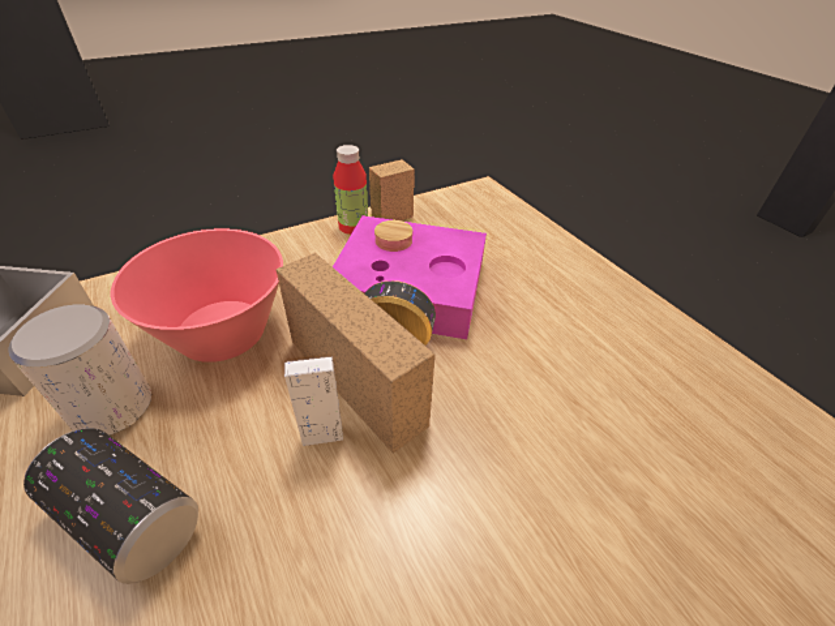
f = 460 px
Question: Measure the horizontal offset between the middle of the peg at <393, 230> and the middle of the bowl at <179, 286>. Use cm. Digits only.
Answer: 23.5

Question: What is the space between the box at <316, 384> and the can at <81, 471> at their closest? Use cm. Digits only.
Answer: 9.7

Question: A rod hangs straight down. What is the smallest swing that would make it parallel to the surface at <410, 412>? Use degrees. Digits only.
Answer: 0

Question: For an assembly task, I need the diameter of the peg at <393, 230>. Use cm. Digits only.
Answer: 4.9

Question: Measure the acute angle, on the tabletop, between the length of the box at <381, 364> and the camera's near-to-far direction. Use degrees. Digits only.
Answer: 42

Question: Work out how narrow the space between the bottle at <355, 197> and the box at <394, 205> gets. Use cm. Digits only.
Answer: 1.5

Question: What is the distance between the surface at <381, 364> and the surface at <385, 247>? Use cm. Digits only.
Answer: 24.9

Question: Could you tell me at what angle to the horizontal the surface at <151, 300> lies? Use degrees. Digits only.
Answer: 67

